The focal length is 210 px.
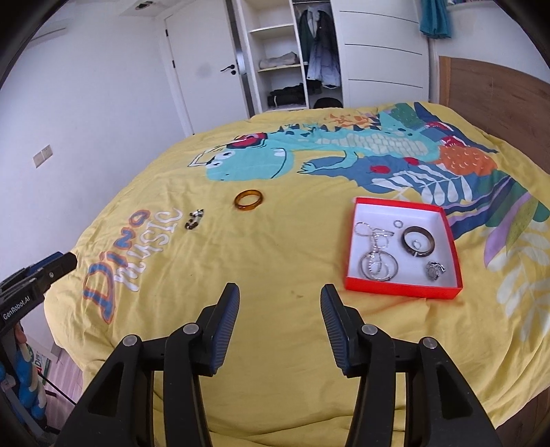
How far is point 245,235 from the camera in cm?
45.6

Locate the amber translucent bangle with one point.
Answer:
(248, 200)

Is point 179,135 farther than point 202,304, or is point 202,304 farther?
point 179,135

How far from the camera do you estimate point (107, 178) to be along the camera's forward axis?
1297 millimetres

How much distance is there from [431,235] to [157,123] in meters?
2.464

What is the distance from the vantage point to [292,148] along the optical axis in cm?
74.6

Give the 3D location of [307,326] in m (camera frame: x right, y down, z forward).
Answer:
(0.041, 0.134, 0.290)

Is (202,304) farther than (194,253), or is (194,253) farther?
(194,253)

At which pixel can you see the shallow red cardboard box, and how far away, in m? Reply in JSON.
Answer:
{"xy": [402, 290], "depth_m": 0.277}

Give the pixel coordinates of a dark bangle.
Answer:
(418,241)

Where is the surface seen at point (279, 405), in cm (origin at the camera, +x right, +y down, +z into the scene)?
(-0.1, 22.3, 21.2)

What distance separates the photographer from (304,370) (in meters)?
0.241

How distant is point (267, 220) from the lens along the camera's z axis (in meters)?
0.476

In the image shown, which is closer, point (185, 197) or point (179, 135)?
point (185, 197)

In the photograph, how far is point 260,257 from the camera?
0.405 metres

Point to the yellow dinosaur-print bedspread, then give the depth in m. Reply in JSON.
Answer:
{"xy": [275, 261], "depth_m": 0.389}

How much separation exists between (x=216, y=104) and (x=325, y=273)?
89.00 inches

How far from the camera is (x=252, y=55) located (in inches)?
46.46

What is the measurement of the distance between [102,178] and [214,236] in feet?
5.204

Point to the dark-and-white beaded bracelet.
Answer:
(194,219)

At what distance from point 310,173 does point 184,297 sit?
456 mm

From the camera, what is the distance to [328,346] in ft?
0.853
